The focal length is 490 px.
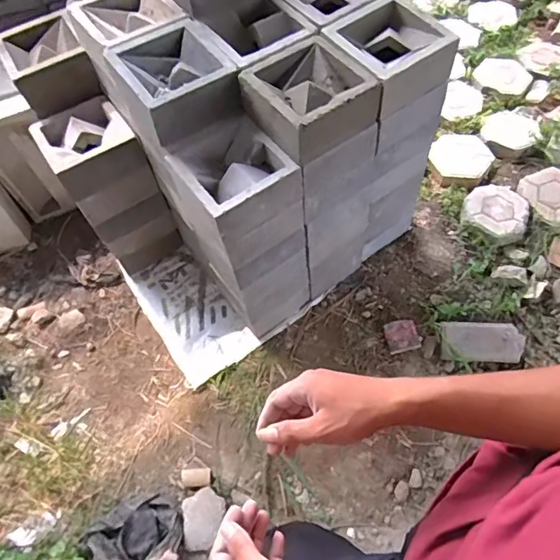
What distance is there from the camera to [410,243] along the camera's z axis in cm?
152.9

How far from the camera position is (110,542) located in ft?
3.803

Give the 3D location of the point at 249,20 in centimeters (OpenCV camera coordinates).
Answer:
(-6.3, -54.6, 103.1)

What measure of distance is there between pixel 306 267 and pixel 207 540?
0.713 meters

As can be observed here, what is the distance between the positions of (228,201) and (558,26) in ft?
6.169

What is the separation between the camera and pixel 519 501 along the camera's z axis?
0.370 meters

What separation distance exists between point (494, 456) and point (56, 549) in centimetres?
108.2

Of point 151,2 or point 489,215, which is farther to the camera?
point 489,215

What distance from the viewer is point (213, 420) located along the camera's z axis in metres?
1.328

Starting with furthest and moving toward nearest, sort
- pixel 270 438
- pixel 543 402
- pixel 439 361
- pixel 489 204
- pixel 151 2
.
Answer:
1. pixel 489 204
2. pixel 439 361
3. pixel 151 2
4. pixel 270 438
5. pixel 543 402

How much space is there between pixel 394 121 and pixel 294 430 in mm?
779

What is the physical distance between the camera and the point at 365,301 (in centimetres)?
145.5

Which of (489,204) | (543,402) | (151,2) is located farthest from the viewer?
(489,204)

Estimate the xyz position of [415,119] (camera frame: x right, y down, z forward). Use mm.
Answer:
(301, -354, 1068)

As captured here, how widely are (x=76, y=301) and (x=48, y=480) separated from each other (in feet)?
1.679

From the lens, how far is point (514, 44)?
191.4 centimetres

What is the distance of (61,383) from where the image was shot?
55.66 inches

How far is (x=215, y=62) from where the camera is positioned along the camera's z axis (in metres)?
0.978

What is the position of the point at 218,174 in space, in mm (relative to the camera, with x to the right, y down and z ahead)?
(-128, -221, 1031)

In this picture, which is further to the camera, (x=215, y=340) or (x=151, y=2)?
(x=215, y=340)

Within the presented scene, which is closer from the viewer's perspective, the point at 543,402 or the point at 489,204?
the point at 543,402

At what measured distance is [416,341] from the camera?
1.379 meters

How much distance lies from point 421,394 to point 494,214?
4.018 feet
